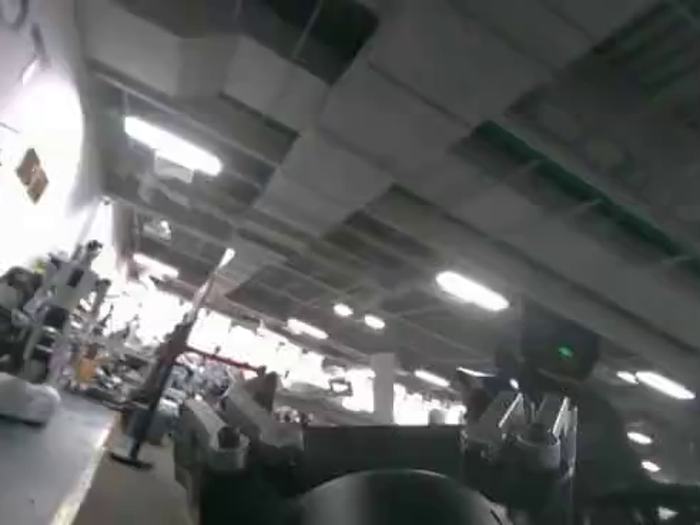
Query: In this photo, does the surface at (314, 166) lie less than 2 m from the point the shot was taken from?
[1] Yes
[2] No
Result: [2] No
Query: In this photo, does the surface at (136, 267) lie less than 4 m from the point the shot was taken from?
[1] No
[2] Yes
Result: [1] No
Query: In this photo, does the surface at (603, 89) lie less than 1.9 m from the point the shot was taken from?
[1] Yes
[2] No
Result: [2] No
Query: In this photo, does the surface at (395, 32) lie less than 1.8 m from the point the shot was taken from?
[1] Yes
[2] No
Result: [2] No
